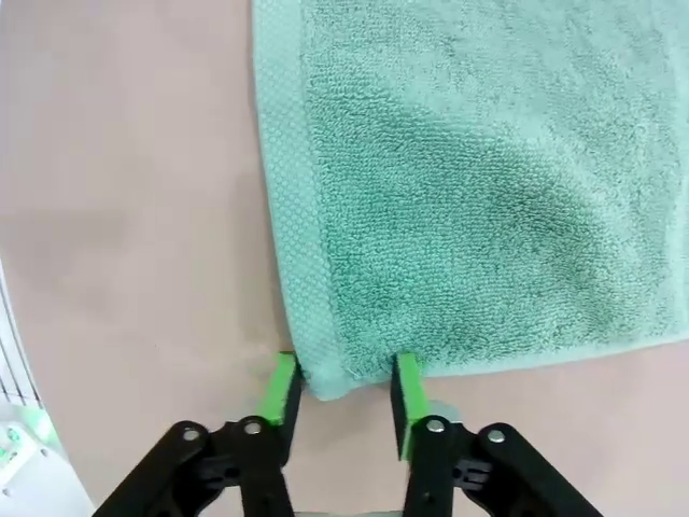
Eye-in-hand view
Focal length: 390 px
**Question:** Which of these two is further from the camera: the spot at [379, 385], the spot at [480, 453]?
**Answer:** the spot at [379, 385]

**Question:** Compute the depth of the spot at [354, 266] in camera coordinates. Report lengths in inches. A rough figure will do.
**Answer:** 6 in

**Question:** So how far away from us is the spot at [240, 301] in this picture (inches)? A rough figure will do.
**Answer:** 6 in

**Question:** Looking at this photo, is the spot at [558, 433] farther from the camera than the spot at [432, 170]?
**Answer:** yes

**Question:** I want to know how far the spot at [483, 245] is from the camera. Report lengths in inches. A rough figure will do.
**Answer:** 6 in

**Question:** I need the actual distance from the spot at [379, 385] to the spot at [480, 453], not the on-screen one. Report lengths in inches. A rough figure will do.
**Answer:** 3 in

**Question:** Tell me how far it is between the spot at [483, 245] and the spot at [558, 433]. Report lengths in inches. A rough figure will do.
**Answer:** 5 in

